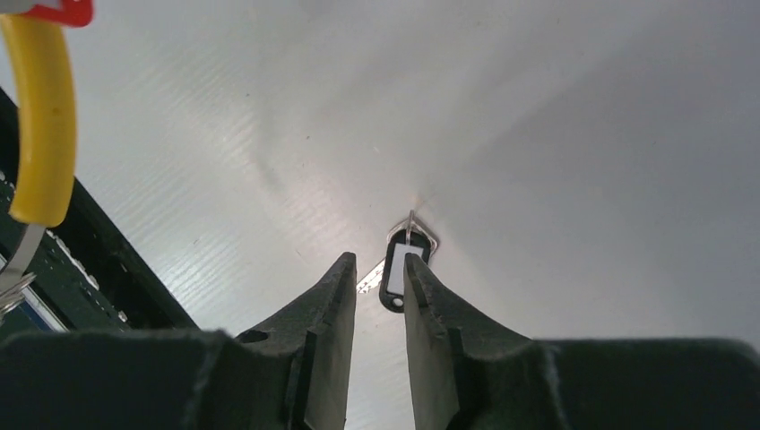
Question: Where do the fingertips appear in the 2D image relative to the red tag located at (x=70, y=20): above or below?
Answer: Below.

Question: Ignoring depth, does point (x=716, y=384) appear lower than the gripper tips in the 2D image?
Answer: Yes.

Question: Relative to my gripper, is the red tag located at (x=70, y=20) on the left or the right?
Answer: Left.

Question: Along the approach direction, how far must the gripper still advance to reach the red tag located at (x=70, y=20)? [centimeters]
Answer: 3.8 cm.

